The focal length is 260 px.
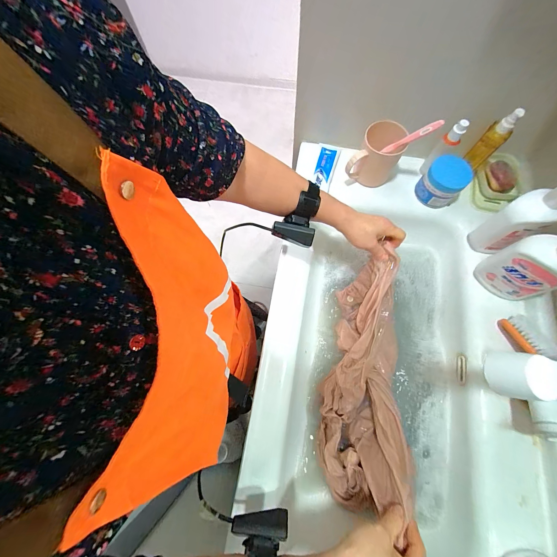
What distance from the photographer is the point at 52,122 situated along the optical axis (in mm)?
138

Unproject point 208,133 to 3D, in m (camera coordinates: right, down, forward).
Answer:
(-0.070, -0.146, 0.259)

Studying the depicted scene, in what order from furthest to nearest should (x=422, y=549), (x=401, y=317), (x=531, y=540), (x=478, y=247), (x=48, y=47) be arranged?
(x=401, y=317) → (x=478, y=247) → (x=531, y=540) → (x=422, y=549) → (x=48, y=47)

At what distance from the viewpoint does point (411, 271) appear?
1.989ft

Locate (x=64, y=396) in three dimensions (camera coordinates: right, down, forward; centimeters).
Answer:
(-12.6, 6.9, 15.2)

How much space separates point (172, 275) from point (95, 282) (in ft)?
0.173

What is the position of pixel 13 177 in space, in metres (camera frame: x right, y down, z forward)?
(-0.136, -0.052, 0.133)

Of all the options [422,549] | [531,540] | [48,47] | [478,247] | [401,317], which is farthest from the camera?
[401,317]

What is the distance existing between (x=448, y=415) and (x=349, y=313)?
261mm

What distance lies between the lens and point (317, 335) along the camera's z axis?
573 millimetres

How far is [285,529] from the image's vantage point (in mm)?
317

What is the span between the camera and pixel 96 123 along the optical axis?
0.507ft

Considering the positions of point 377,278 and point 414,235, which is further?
point 414,235

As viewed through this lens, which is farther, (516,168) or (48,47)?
(516,168)

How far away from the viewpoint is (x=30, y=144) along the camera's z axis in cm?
13.3

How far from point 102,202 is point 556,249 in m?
0.566

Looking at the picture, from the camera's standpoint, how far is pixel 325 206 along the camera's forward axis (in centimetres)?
42.7

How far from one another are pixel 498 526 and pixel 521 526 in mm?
30

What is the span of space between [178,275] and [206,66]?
387 mm

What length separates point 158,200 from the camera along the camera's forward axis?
0.197m

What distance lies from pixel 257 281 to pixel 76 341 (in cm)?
120.9

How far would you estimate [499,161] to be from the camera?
0.557 metres

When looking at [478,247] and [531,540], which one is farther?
[478,247]
